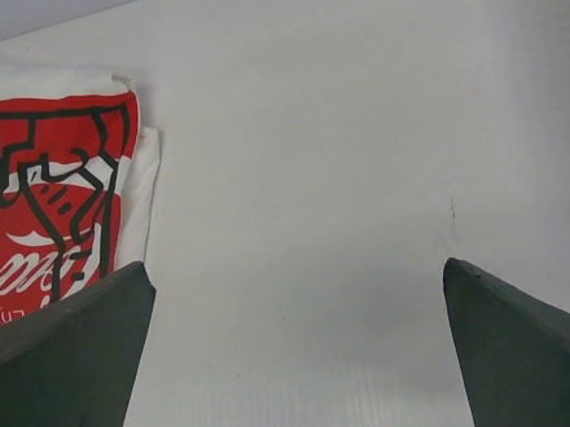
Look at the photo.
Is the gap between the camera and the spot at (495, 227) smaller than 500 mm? Yep.
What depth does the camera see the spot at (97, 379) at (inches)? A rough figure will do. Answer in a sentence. In camera coordinates, the spot at (97, 379) has a depth of 4 in.
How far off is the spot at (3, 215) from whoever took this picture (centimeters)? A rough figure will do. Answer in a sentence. Seen from the camera, the spot at (3, 215) lies at a depth of 41 cm.
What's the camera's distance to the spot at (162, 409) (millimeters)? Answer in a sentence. Measured from the camera, the spot at (162, 409) is 366 mm away.
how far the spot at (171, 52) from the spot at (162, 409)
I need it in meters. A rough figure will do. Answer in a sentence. The straight-line distance between the spot at (171, 52) and the spot at (162, 409) is 0.29 m.
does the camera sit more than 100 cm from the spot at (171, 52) Nope.
